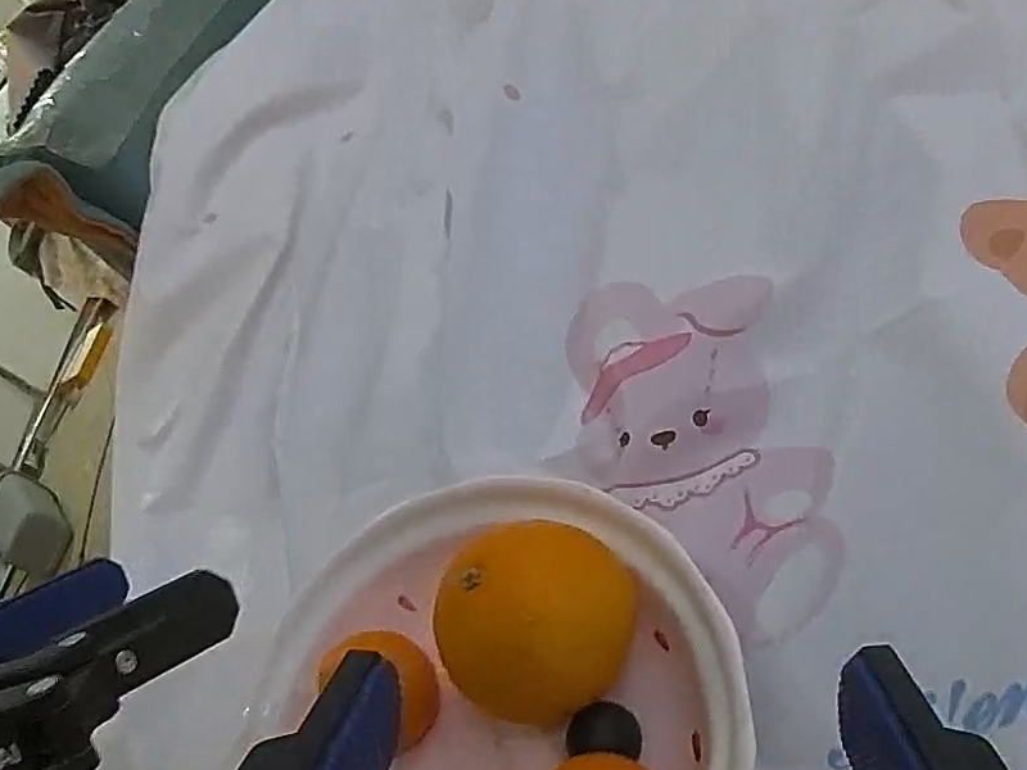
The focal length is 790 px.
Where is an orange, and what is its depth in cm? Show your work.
Location: (533, 621)
Opposite edges: (508, 721), (557, 524)
Apparent size = √((557 - 508)² + (721 - 524)²) = 203 px
Real size ≈ 6.2 cm
Distance from the camera = focal length × real size / apparent size = 790 × 6.2 / 203 = 24.1 cm
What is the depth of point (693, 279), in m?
0.303
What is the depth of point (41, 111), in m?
0.382
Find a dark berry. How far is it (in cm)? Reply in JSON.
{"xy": [604, 725], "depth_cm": 23.3}
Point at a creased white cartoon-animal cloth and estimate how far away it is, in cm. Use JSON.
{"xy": [776, 59], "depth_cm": 33.7}
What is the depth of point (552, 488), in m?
0.270
